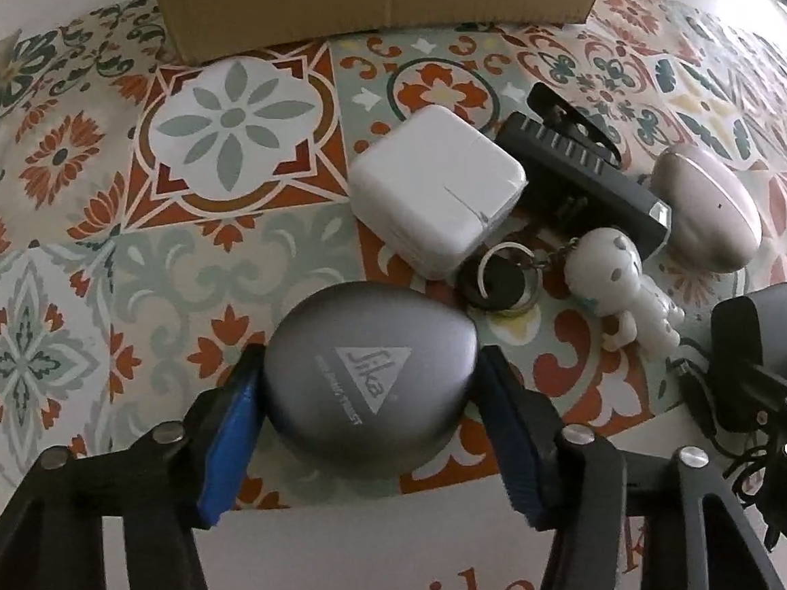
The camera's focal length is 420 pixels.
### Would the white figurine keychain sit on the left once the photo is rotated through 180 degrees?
Yes.

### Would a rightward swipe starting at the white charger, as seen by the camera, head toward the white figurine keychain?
Yes.

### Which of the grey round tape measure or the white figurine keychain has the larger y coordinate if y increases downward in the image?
The grey round tape measure.

